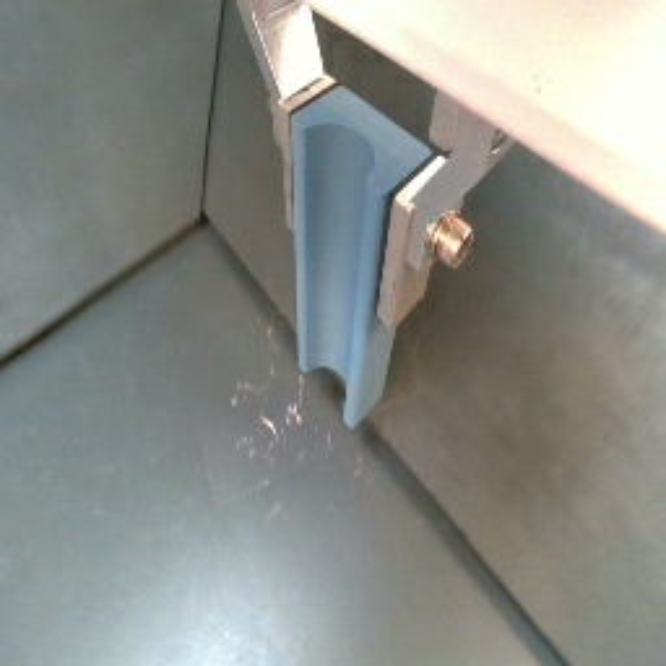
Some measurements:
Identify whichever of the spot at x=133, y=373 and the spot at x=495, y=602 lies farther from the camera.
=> the spot at x=133, y=373
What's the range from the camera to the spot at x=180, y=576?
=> 7.8 inches
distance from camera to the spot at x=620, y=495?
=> 6.6 inches
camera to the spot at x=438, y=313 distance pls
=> 8.2 inches
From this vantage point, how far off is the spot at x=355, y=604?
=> 7.7 inches
